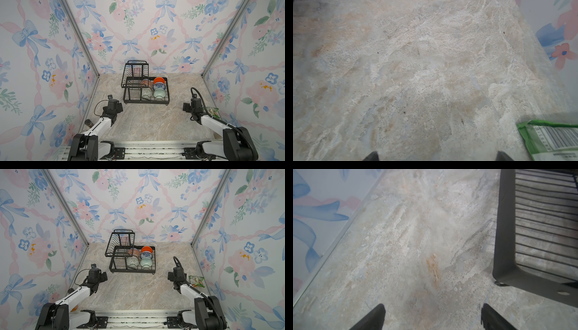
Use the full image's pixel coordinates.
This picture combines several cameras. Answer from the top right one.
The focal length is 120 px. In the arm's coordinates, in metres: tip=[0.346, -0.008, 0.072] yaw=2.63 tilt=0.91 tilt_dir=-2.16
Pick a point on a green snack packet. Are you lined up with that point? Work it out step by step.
Green snack packet: at (576, 155)
Spot straight below the gripper: (431, 155)
Error right in the picture ≈ 0.151 m
Error up in the picture ≈ 0.000 m
Picture right, in the arm's axes = (cos(yaw), sin(yaw)) = (cos(2.63), sin(2.63)) = (-0.872, 0.490)
Picture up, in the arm's axes = (-sin(yaw), cos(yaw)) = (-0.490, -0.872)
Move = error right * picture right + error up * picture up = 0.151 * (-0.872, 0.490) + 0.000 * (-0.490, -0.872) = (-0.132, 0.074) m
New position = tip + move = (0.346, -0.008) + (-0.132, 0.074) = (0.214, 0.066) m
Length of the move = sqrt((-0.132)^2 + 0.074^2) = 0.151 m
Lined up (within 0.02 m)? 0.151 >= 0.02, so no
